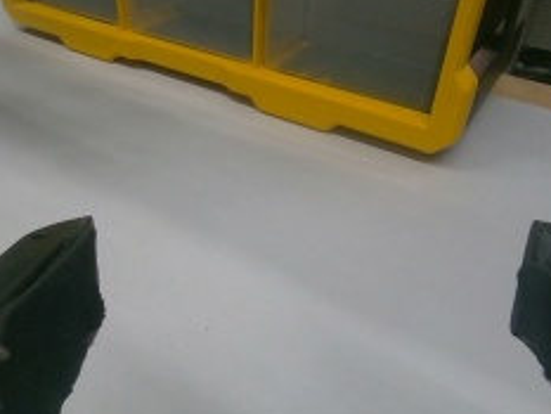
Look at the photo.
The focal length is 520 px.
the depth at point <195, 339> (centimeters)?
About 19.7 centimeters.
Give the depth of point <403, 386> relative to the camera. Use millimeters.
About 185 millimeters.
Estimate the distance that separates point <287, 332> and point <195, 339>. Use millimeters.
About 36 millimeters.
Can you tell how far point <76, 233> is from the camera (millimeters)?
About 84 millimeters.
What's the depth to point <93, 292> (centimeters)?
About 8.8 centimeters.
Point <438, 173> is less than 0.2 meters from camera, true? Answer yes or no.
No.
